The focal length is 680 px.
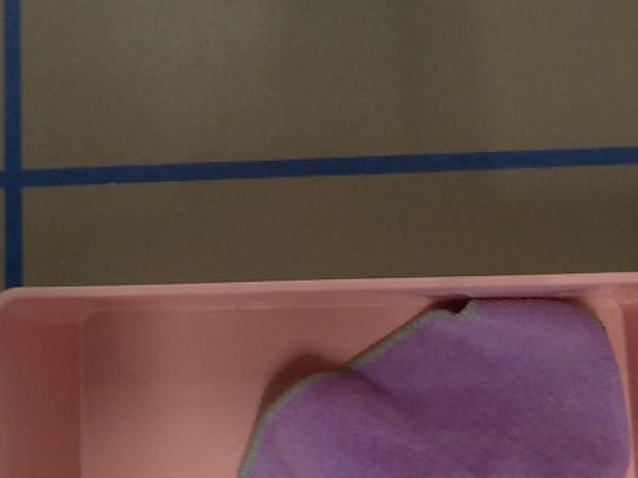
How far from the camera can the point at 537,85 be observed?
0.402 m

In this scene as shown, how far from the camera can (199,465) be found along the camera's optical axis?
1.218 feet

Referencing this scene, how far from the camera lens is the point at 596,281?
0.968ft

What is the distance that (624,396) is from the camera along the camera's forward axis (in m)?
0.378

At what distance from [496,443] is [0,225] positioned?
0.983ft

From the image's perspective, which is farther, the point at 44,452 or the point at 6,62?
the point at 6,62

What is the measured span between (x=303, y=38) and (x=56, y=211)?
0.175m

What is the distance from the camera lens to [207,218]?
38.4cm

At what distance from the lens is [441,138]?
0.396 metres

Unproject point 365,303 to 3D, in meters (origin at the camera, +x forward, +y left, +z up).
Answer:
(0.376, -0.025, -0.036)

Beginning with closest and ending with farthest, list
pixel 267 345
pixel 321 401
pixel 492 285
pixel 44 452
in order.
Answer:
pixel 492 285 → pixel 44 452 → pixel 321 401 → pixel 267 345

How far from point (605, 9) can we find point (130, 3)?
277 millimetres

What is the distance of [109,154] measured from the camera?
384 mm

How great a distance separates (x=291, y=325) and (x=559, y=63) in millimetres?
217

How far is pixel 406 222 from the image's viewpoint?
0.391 m

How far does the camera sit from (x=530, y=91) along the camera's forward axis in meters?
0.402

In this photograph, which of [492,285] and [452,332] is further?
[452,332]

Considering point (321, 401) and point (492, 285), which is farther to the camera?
point (321, 401)

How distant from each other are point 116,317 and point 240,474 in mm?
111

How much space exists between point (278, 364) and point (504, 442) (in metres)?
0.126

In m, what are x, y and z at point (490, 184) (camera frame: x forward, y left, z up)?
(0.396, -0.098, 0.031)

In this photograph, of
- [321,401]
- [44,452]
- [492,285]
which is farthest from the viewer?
[321,401]

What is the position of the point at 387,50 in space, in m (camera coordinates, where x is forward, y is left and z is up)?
(0.399, -0.039, 0.110)
